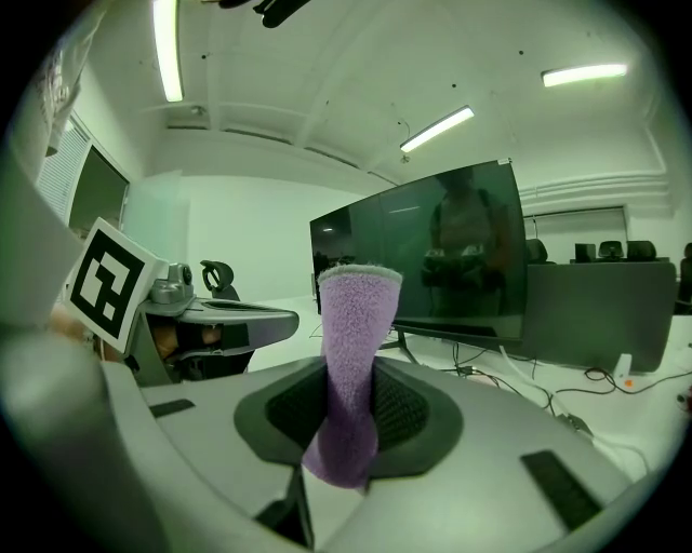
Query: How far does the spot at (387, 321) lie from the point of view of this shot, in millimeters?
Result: 101mm.
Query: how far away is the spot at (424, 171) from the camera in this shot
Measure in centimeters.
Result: It's roughly 322.2cm from the lens.
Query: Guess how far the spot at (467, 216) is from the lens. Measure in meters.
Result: Its depth is about 0.274m.
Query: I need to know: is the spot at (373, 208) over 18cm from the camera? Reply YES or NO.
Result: YES
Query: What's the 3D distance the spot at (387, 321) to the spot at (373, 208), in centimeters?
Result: It comes to 37.8cm.
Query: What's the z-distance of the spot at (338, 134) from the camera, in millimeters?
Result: The spot at (338, 134) sits about 2430mm away.
